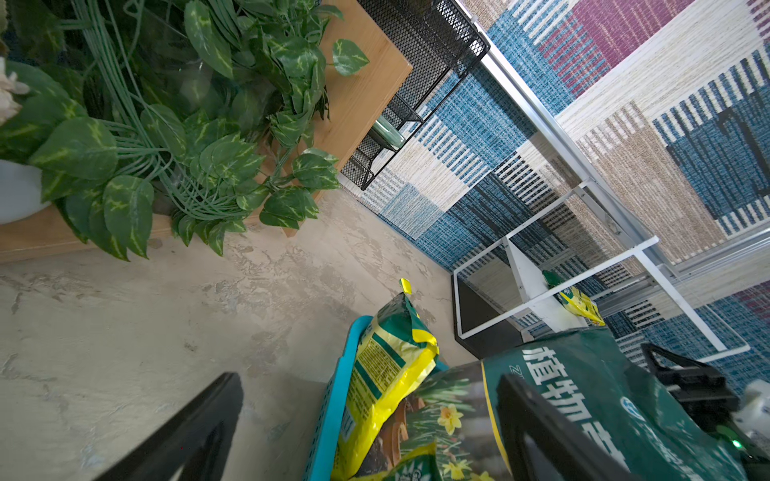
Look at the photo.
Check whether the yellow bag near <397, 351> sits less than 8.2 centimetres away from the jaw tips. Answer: no
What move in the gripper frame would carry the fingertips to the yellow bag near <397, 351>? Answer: 2.2 centimetres right, then 11.3 centimetres down, then 11.2 centimetres forward
